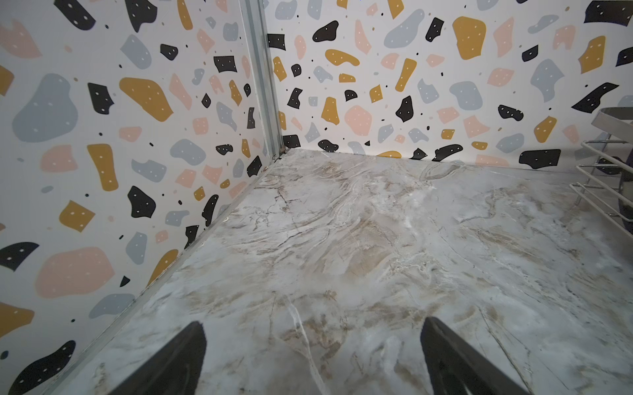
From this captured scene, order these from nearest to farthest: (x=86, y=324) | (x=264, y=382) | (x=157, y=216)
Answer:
(x=264, y=382), (x=86, y=324), (x=157, y=216)

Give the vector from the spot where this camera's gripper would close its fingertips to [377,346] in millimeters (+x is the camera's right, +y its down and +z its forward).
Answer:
(54, 60, 89)

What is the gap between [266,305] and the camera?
221 millimetres

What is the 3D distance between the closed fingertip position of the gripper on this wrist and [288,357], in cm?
11.4

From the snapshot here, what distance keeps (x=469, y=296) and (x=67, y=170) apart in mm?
414

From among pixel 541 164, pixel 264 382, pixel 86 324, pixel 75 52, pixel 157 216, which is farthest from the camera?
pixel 541 164

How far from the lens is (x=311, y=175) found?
0.416m

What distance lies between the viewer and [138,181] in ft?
0.935

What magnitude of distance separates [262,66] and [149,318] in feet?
1.443

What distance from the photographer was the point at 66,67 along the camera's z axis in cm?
21.5

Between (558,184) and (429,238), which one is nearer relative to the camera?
(429,238)

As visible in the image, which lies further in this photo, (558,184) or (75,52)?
(558,184)

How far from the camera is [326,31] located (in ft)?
1.323

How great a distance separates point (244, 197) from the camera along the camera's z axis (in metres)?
0.381

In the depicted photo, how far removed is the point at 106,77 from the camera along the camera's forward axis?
0.798 ft

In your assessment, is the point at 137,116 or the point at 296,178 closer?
the point at 137,116

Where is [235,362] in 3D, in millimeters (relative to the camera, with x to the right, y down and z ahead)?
(-65, 123, 186)

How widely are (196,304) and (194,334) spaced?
6.66 inches

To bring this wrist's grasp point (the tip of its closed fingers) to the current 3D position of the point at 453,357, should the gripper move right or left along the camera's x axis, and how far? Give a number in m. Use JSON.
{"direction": "right", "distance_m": 0.047}

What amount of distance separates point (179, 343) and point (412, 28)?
1.566 feet

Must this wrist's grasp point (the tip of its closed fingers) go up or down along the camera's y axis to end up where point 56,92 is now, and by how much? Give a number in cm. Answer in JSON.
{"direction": "up", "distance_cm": 15.2}

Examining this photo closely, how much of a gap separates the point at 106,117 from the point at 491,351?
0.431 m

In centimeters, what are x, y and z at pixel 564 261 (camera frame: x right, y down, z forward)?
(27.0, 5.6, 23.6)

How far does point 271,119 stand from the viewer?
0.505m

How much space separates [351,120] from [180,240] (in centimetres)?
39.0

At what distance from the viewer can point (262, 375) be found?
176mm

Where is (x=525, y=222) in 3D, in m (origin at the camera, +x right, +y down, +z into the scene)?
(0.274, 0.020, 0.284)
